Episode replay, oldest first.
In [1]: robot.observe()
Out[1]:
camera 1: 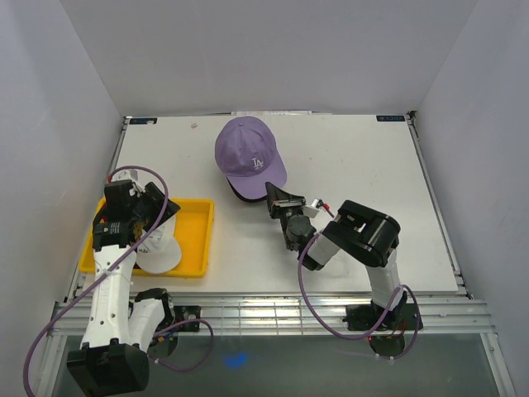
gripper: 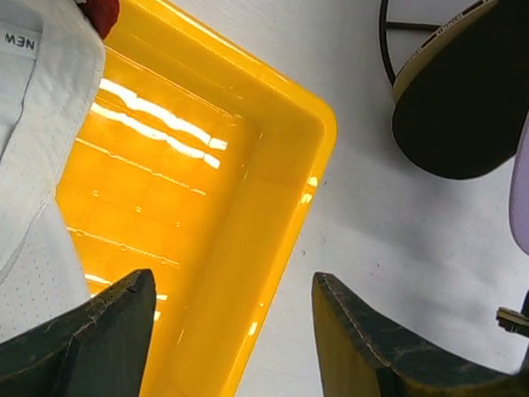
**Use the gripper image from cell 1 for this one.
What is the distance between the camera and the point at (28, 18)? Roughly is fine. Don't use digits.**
twenty-three centimetres

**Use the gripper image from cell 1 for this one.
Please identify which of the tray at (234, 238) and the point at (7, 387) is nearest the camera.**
the point at (7, 387)

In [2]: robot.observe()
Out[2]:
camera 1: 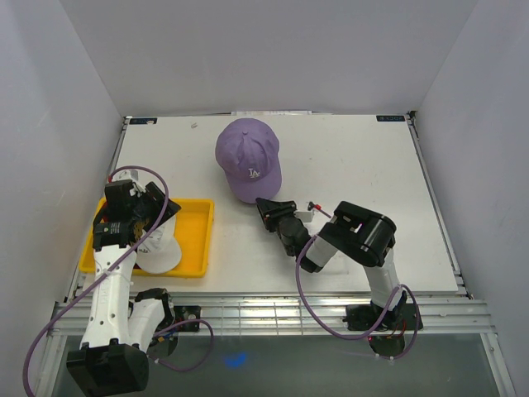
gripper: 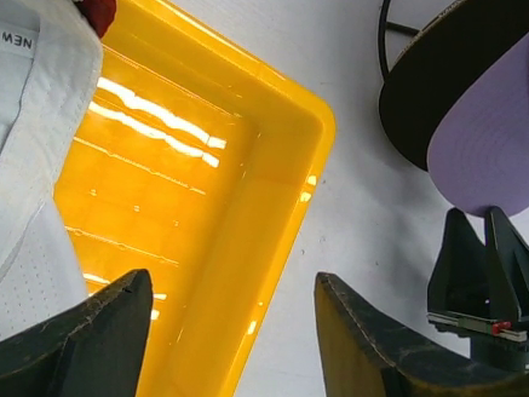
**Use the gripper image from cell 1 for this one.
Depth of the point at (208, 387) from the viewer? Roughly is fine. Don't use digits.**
twenty-eight centimetres

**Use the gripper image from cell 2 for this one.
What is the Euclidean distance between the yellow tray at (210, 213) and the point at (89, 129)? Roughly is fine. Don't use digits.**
nine centimetres

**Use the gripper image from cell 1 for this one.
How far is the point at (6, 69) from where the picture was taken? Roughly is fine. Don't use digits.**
twenty-three centimetres

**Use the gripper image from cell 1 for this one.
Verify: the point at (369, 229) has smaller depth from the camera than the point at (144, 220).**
no

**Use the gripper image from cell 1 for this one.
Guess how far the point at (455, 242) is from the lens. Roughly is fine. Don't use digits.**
forty-six centimetres

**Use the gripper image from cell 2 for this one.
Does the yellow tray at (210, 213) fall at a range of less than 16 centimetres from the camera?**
no

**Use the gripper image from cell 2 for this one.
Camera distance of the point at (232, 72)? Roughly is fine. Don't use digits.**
twenty-six centimetres

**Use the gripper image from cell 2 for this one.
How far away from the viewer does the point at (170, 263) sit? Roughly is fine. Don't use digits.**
thirty-one centimetres

